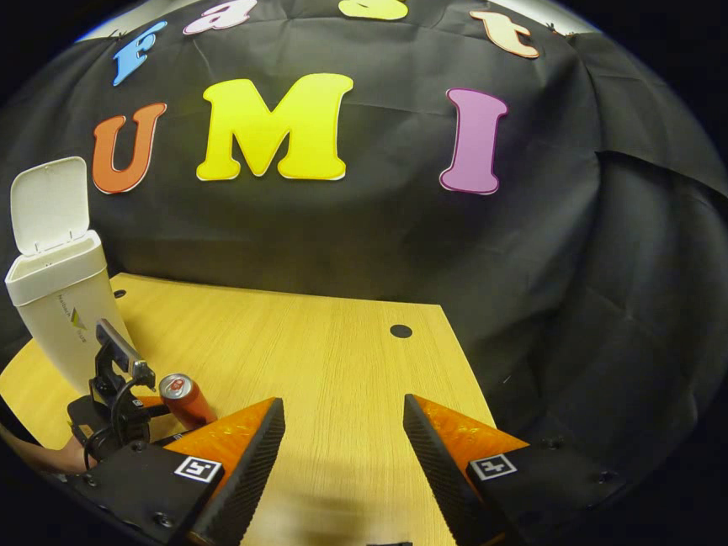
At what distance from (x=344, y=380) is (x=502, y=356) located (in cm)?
62.8

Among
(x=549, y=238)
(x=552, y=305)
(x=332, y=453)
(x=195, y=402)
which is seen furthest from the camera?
(x=552, y=305)

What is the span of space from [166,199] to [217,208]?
0.164 meters

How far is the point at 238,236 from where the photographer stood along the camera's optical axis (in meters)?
0.603

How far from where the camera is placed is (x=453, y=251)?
645 mm

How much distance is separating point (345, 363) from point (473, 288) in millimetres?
415

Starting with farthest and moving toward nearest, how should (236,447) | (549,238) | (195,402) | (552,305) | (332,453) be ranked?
(552,305)
(549,238)
(332,453)
(195,402)
(236,447)

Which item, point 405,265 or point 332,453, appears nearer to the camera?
point 332,453

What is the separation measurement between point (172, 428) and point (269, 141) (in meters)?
0.646

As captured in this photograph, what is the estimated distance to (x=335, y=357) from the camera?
20.57 inches

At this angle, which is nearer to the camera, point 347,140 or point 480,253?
point 347,140

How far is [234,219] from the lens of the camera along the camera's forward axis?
1.893ft

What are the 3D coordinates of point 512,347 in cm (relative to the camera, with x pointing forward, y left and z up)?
(78.5, -50.9, -27.9)

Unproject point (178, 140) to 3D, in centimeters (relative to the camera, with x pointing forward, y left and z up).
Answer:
(46.5, 44.0, 37.7)

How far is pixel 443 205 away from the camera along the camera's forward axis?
579 millimetres

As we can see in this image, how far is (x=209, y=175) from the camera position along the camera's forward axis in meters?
0.513

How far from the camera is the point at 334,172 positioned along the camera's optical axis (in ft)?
1.742

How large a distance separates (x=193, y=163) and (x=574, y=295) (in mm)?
1103

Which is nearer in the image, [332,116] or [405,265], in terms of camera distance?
[332,116]

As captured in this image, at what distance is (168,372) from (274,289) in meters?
0.379

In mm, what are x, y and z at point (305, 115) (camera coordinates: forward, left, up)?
(468, 115, 378)

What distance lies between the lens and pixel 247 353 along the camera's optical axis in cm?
48.6

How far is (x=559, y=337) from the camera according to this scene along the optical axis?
0.654m
